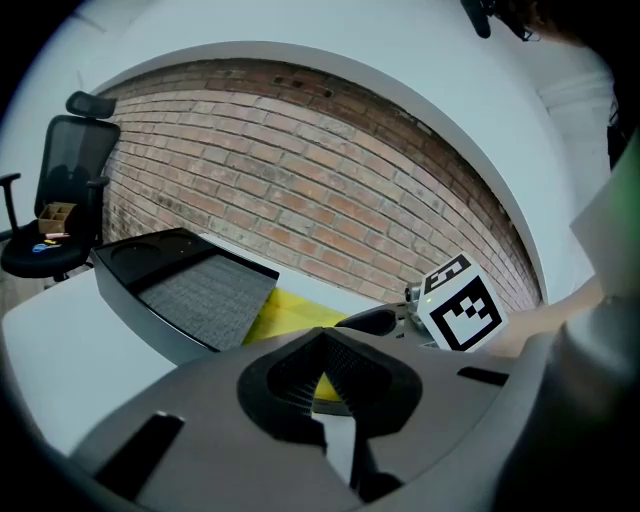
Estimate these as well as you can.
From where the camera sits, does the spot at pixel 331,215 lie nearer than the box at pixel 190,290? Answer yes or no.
no
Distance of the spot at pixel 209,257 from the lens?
25.1 centimeters
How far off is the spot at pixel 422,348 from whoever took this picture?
6.2 centimeters
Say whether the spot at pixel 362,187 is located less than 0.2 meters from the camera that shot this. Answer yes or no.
no
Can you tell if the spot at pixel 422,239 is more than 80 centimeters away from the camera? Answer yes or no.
no
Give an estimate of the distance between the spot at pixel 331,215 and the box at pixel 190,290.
42.3 centimeters
